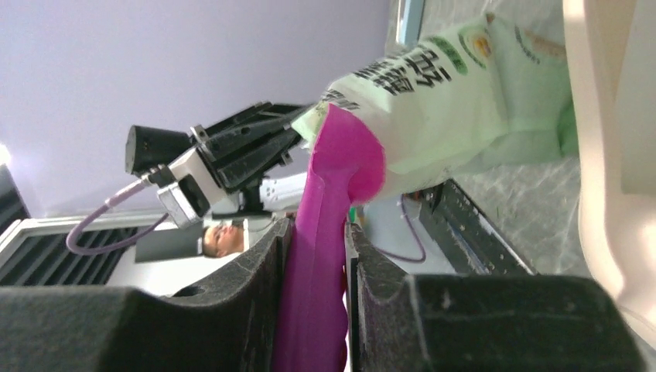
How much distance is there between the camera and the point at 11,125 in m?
0.746

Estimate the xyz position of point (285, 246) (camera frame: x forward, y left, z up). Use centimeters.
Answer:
(11.6, 1.7, -2.2)

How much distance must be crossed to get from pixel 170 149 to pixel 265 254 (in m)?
0.342

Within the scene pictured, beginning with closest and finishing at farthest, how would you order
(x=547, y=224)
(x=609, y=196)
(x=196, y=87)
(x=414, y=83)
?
(x=609, y=196)
(x=414, y=83)
(x=547, y=224)
(x=196, y=87)

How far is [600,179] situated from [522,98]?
0.101 meters

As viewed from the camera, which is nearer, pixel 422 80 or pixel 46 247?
pixel 422 80

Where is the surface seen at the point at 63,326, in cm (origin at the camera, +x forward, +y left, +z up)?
(3.1, 2.6, -1.3)

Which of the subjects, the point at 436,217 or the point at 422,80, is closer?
the point at 422,80

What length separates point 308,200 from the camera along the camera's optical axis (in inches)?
5.75

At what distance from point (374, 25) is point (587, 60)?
2.219ft

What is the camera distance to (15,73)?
697 millimetres

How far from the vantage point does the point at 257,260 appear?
0.094 metres

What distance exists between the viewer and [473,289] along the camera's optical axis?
3.4cm

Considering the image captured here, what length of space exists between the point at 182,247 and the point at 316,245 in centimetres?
107.3

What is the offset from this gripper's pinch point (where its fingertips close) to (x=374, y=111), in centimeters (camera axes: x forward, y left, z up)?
(7.4, -3.2, 6.7)

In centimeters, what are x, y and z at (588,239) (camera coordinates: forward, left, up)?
(19.5, -15.0, -3.3)

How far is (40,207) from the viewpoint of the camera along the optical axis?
853mm

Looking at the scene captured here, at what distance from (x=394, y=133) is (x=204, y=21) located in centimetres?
64.9

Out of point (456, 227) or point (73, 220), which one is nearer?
point (456, 227)

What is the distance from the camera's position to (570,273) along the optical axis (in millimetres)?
327

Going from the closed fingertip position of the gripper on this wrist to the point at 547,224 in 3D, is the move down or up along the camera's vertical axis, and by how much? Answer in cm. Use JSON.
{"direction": "down", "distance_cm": 2.3}

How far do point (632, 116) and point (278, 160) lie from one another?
0.319 metres

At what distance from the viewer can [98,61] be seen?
2.327ft

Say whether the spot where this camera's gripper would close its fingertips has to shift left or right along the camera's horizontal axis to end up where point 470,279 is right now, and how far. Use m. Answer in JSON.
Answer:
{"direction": "right", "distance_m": 0.020}

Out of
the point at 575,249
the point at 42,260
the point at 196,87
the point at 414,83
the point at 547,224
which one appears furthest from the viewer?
the point at 42,260

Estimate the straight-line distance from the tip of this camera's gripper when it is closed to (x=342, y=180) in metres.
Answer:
0.025

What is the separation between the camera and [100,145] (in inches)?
31.39
